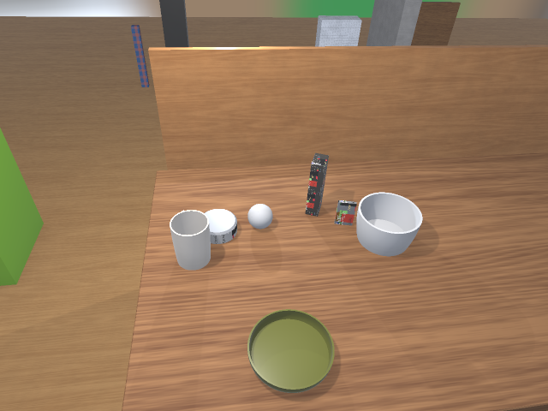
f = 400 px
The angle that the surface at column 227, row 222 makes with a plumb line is 90 degrees.
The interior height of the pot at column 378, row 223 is 0.071 metres.
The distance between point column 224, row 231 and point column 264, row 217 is 0.092 metres.
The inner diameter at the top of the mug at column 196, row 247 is 0.070 metres.
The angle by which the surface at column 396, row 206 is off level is 85 degrees.
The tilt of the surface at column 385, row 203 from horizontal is 85 degrees.
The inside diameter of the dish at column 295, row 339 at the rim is 0.138 metres.
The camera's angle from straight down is 50 degrees.
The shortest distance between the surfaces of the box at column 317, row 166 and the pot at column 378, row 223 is 0.088 metres.
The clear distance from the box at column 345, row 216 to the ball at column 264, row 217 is 0.146 metres.
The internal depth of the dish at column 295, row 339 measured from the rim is 0.021 metres.
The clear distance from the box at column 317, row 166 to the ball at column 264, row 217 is 0.087 metres.
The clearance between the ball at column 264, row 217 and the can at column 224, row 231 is 0.025 metres.
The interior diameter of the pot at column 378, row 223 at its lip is 0.126 metres.
